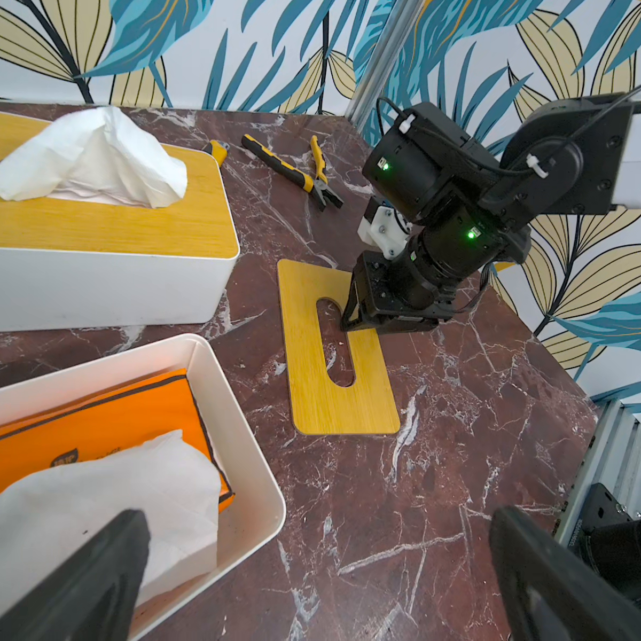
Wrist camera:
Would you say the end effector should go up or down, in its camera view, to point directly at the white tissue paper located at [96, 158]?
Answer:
As shown by the wrist cam, the gripper reaches the white tissue paper located at [96, 158] in aim by moving up.
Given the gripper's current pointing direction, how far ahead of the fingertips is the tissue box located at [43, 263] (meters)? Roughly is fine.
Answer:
Along the tool axis, the tissue box located at [43, 263] sits beyond the tool tip by 0.16 m.
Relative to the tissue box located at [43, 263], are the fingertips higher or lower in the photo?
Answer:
In the photo, the fingertips appear lower than the tissue box located at [43, 263].
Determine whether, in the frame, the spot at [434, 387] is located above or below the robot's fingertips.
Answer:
The spot at [434, 387] appears above the robot's fingertips in the frame.
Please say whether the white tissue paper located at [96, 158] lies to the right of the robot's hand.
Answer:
no
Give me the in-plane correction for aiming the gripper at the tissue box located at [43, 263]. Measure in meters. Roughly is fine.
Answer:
Lining the jaws up with the tissue box located at [43, 263] requires a translation of 0.18 m to the left and 0.01 m up.
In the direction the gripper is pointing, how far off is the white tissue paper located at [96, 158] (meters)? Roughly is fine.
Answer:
The fingertips would draw even with the white tissue paper located at [96, 158] after a forward move of 0.20 m.
